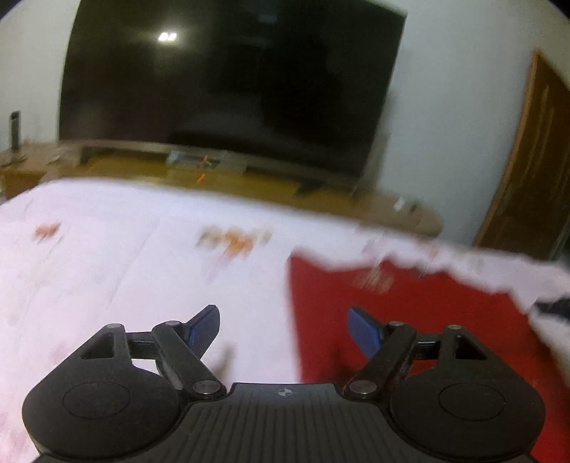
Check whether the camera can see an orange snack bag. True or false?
false
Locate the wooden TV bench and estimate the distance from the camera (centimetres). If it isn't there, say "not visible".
(249,178), 81 centimetres
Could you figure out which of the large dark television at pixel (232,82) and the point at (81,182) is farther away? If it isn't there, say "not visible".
Comparing the large dark television at pixel (232,82) with the point at (81,182), the object at greater depth is the large dark television at pixel (232,82).
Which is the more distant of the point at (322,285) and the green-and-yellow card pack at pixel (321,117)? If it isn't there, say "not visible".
not visible
